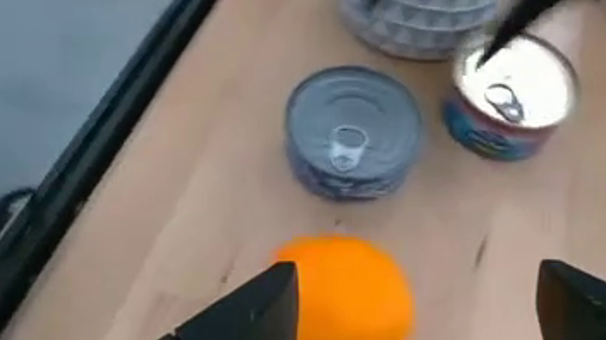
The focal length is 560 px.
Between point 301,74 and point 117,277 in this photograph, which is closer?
point 117,277

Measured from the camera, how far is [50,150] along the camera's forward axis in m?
0.38

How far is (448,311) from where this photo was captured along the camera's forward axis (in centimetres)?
30.9

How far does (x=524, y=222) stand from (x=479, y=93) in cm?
8.7

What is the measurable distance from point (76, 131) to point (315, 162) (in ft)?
0.54

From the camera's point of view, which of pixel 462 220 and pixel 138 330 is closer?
pixel 138 330

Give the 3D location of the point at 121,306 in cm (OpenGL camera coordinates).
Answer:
(-9.6, -7.3, -30.9)

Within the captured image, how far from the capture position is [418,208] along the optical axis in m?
0.35

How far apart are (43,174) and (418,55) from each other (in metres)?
0.26

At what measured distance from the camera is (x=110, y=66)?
17.62 inches

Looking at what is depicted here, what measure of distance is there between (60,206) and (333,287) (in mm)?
171

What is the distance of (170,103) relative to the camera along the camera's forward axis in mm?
385

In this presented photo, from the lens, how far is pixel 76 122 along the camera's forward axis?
0.40 m

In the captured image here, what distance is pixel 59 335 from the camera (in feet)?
0.99

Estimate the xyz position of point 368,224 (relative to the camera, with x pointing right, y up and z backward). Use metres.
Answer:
(0.041, -0.033, -0.339)

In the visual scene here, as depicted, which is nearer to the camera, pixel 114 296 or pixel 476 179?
pixel 114 296

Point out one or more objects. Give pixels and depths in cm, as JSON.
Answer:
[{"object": "orange", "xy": [344, 306], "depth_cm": 25.3}, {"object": "silver can", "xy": [352, 133], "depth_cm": 33.8}]

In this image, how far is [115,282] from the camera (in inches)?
12.47
